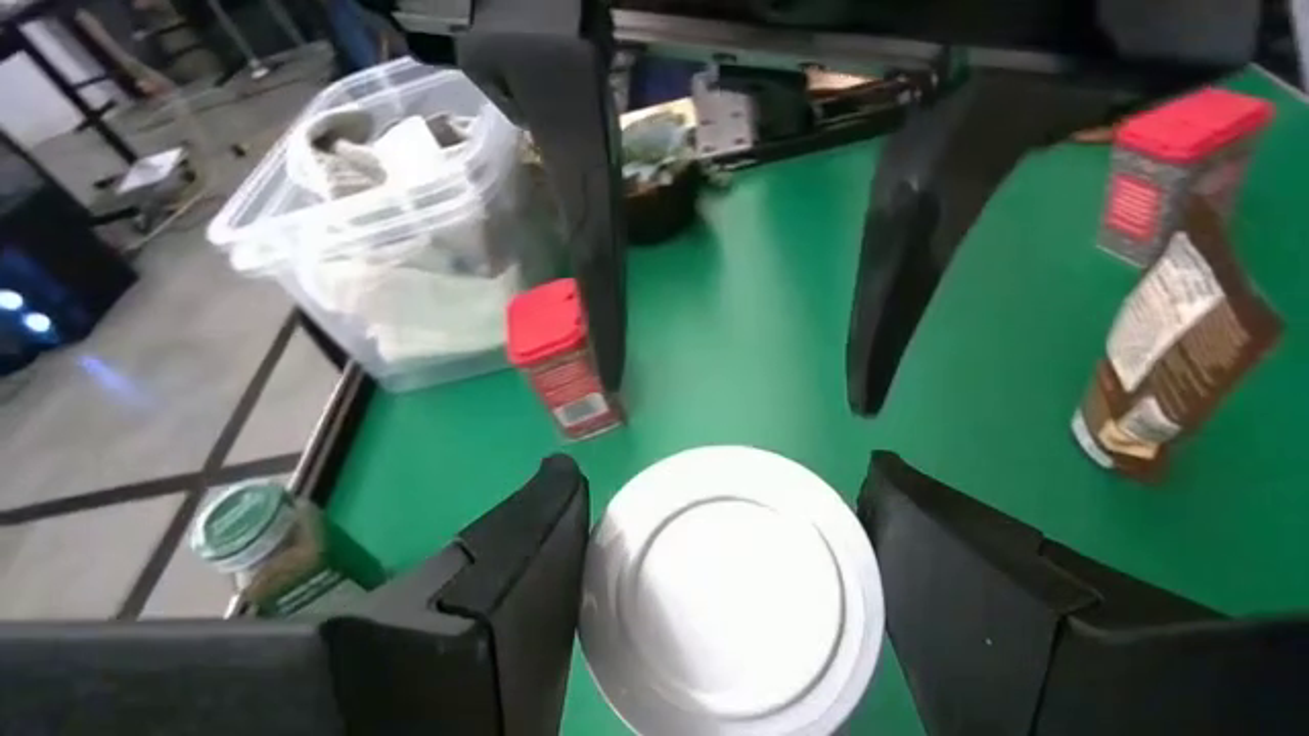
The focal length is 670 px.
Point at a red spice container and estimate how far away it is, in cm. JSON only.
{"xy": [553, 356], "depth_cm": 39.6}
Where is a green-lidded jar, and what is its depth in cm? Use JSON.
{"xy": [266, 538], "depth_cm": 31.1}
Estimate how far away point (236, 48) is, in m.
4.550
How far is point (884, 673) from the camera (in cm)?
29.6
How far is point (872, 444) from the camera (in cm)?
38.1
